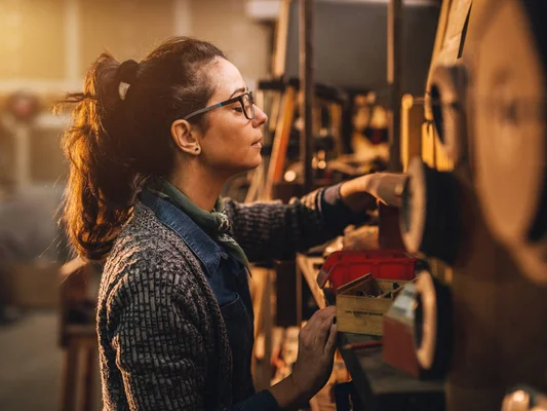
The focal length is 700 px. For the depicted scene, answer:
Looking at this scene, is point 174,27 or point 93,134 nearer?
point 93,134

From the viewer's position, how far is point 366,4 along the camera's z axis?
3.03m

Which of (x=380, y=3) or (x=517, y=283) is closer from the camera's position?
(x=517, y=283)

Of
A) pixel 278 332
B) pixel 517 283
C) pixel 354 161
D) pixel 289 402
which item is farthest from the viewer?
pixel 278 332

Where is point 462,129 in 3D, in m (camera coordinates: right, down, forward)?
(0.24, -0.09, 0.88)

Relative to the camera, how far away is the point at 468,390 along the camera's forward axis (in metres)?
0.87

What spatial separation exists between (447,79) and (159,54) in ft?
3.25

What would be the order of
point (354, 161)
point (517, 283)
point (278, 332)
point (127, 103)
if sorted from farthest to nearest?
point (278, 332)
point (354, 161)
point (127, 103)
point (517, 283)

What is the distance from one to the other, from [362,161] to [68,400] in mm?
1704

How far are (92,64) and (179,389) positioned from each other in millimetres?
891

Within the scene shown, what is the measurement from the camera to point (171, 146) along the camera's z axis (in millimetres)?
1739

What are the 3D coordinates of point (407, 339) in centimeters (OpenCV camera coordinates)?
(18, 18, 97)

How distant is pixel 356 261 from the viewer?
4.57ft

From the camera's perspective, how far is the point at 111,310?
1.44 m

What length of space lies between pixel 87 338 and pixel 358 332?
2.28m

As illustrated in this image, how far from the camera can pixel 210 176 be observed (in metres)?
1.74

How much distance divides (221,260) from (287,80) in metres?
1.29

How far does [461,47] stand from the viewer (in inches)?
58.7

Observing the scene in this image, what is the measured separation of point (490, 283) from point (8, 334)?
18.9 feet

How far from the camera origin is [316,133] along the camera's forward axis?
317 centimetres

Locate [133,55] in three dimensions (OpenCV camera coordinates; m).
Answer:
(-0.38, -0.40, 1.89)

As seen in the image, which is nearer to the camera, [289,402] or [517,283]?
[517,283]

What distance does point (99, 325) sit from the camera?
155 centimetres
